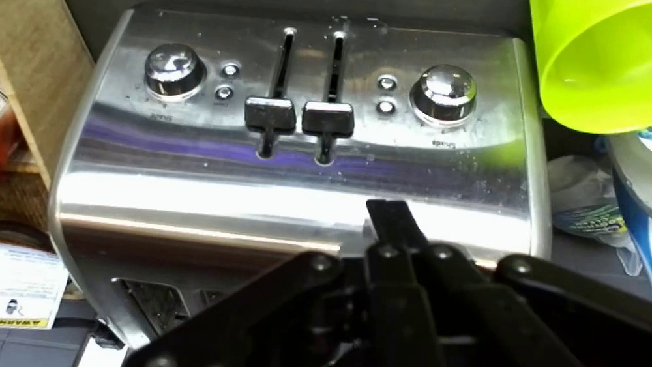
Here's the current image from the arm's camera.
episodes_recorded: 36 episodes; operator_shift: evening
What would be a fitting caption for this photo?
A robot gripper reaches over a shiny metal toaster with black levers.
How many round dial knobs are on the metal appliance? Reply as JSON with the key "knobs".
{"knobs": 2}
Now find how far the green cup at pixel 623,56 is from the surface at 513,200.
4.8 in
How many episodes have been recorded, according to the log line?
36 episodes
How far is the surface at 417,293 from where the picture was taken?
4.0 in
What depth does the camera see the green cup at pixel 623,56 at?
11.9 in
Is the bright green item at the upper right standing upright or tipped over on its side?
Tipped on its side
